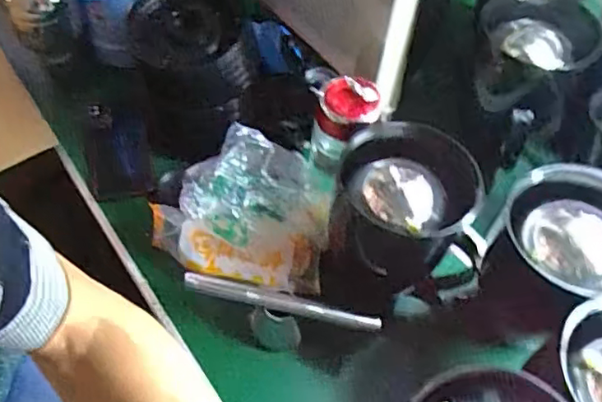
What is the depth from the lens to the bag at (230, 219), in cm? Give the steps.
Edge pixels: (150, 206), (331, 205)
Actual size across the line of sight ≈ 20.0 cm
Size in pixels = sqrt((331 - 150)^2 + (206 - 205)^2) = 181 px
Focal length ≈ 610 px
Distance = focal length * actual size / size in pixels = 610 * 20.0 / 181 = 67.4 cm
